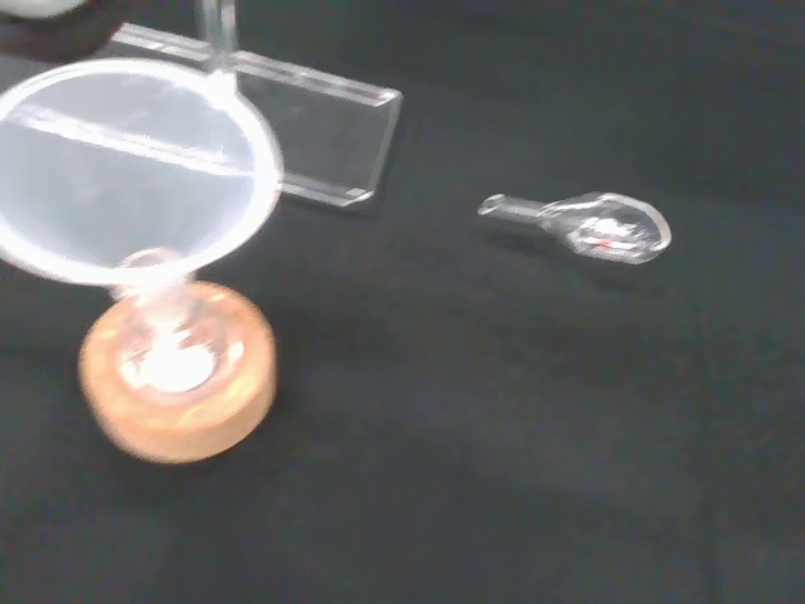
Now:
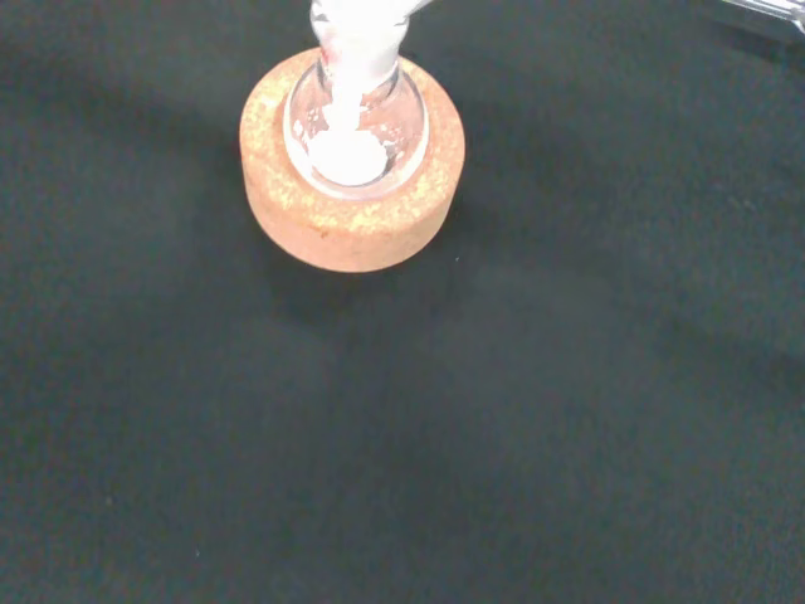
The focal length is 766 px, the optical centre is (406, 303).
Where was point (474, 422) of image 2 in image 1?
[291, 579]
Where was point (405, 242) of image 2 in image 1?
[227, 432]
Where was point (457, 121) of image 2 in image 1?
[267, 331]
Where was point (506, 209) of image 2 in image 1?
[319, 394]
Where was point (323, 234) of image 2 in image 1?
[156, 434]
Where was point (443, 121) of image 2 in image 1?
[253, 333]
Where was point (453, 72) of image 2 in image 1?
[276, 288]
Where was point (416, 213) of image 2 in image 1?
[232, 409]
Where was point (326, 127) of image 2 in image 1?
[153, 350]
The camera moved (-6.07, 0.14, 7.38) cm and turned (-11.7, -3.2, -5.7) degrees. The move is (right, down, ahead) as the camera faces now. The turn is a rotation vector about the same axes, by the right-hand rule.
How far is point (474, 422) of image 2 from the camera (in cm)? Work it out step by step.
Match in image 1: (291, 579)
Lens distortion: small
Without the rotation = (291, 579) rotated by (11.7, 3.2, 5.7) degrees = (321, 401)
Shift in x = 321 − 474 = -153 px
Pixels from centre = 321 − 406 = -85 px
Depth = (focal length × move right − pixels from centre × move ahead) / shift = (766 × (-6.07) − (-85) × 7.38) / (-153) = (-4649.62 − (-627.3)) / (-153) = -4022.32 / (-153) = 26.3 cm
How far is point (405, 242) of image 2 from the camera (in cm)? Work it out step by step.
Match in image 1: (227, 432)
Lens distortion: small
Without the rotation = (227, 432) rotated by (11.7, 3.2, 5.7) degrees = (269, 258)
Shift in x = 269 − 405 = -136 px
Pixels from centre = 269 − 406 = -137 px
Depth = (focal length × move right − pixels from centre × move ahead) / shift = (766 × (-6.07) − (-137) × 7.38) / (-136) = (-4649.62 − (-1011.06)) / (-136) = -3638.56 / (-136) = 26.8 cm
